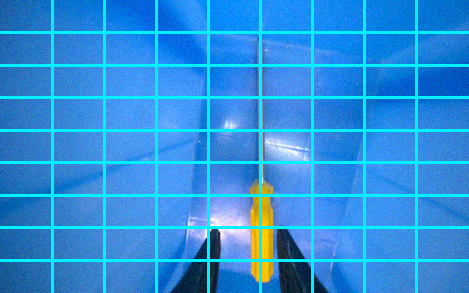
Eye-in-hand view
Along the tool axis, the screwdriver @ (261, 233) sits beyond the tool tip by 1.1 cm.
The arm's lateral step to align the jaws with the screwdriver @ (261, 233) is 1.5 cm to the right.
